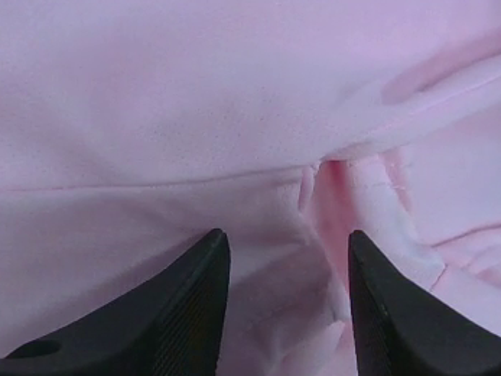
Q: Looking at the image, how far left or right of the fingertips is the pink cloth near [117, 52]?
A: left: 1.6 in
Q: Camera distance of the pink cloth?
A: 5.3 in
